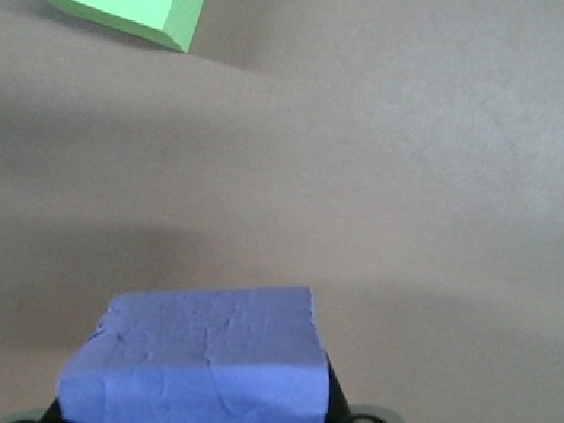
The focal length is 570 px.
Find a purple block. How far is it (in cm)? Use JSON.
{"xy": [194, 396], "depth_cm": 12.7}
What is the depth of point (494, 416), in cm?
26.3
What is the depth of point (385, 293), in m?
0.263
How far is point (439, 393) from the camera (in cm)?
26.5
